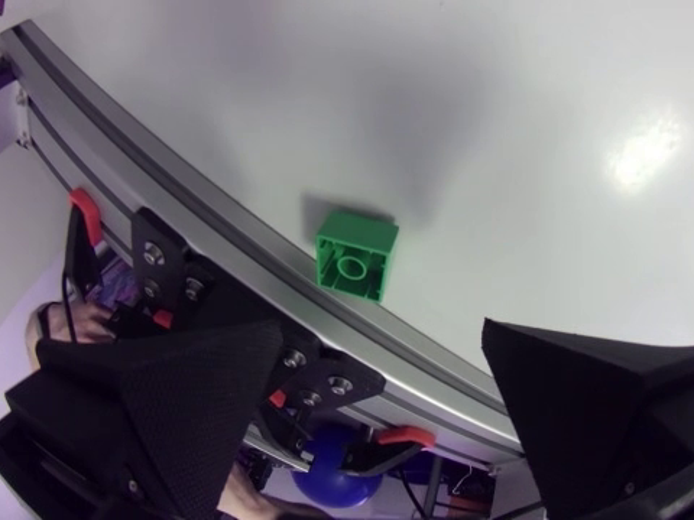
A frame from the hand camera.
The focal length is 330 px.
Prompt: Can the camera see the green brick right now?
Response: yep

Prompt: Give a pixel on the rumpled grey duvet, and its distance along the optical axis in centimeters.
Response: no rumpled grey duvet visible

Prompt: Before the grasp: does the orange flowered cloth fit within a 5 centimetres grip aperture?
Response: not in the image

